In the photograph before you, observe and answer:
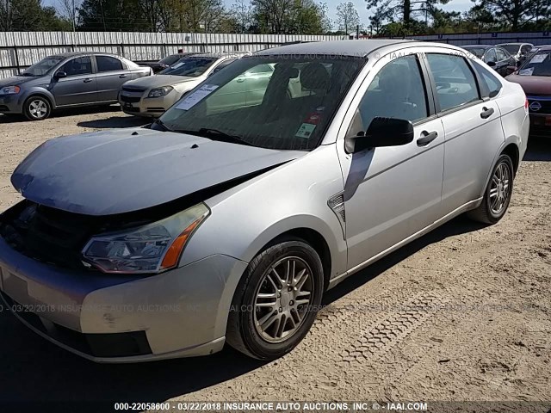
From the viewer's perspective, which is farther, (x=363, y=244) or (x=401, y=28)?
(x=401, y=28)

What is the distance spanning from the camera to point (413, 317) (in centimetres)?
360

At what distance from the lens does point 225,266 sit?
8.64 ft

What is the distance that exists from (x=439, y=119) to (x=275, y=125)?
1414 millimetres

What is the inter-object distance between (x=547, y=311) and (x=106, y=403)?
2.89 meters

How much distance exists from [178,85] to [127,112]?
132 centimetres

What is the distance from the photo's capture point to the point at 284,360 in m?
3.13

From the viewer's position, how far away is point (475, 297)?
386cm

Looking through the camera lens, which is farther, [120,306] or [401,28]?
[401,28]

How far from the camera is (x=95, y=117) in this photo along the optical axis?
13.4 m

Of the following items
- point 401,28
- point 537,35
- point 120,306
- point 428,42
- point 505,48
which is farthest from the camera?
point 401,28

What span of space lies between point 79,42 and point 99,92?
42.7 feet

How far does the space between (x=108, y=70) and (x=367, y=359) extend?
12853mm

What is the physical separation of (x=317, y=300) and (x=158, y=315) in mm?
1100

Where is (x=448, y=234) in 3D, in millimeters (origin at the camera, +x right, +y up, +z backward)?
(1654, -268, -5094)

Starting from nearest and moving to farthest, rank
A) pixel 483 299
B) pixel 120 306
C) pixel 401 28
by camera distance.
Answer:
pixel 120 306 < pixel 483 299 < pixel 401 28

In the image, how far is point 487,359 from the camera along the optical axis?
311cm

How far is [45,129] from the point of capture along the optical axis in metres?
11.5

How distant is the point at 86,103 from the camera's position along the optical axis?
1366cm

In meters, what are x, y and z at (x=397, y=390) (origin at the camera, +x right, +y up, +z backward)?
(0.66, -0.99, -2.86)

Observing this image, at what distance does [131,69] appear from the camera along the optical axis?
14500 millimetres

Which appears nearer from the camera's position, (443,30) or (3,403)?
(3,403)

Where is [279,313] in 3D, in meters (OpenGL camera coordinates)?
(0.02, -0.62, -3.05)
